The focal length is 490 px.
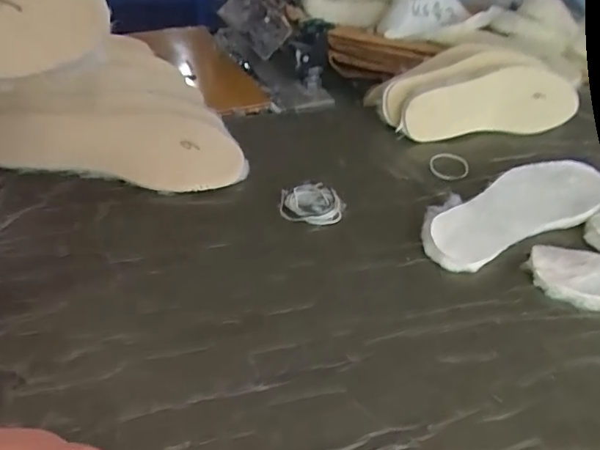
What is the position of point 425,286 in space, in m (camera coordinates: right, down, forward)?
(0.118, 0.057, 0.455)

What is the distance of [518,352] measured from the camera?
0.405 m

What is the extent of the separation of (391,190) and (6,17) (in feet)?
1.290

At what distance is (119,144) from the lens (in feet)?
1.891

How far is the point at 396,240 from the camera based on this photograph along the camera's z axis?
1.643 feet

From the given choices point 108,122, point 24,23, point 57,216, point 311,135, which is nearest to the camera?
point 24,23

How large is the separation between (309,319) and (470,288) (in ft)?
0.524

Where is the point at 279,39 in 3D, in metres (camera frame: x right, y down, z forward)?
(-0.030, -0.269, 0.707)

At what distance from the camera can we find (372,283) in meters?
0.453

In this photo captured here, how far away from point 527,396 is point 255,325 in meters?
0.219

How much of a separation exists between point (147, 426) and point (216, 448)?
0.164ft

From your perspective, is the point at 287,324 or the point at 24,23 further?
the point at 287,324

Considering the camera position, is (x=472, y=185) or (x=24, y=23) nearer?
(x=24, y=23)

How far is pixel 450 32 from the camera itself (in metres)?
0.852

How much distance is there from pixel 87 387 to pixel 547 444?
33.2cm

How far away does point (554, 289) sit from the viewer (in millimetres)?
454

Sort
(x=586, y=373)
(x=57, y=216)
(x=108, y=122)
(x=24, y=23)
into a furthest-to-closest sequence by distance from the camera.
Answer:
(x=108, y=122) > (x=57, y=216) > (x=586, y=373) > (x=24, y=23)

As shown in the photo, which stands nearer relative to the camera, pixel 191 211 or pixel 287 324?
pixel 287 324

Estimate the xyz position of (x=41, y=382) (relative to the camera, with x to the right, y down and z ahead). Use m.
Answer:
(-0.188, 0.114, 0.353)

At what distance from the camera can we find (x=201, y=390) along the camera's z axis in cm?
35.5

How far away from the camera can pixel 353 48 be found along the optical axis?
0.735 metres

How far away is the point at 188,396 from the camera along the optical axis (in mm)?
351

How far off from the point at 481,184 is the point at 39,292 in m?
0.465
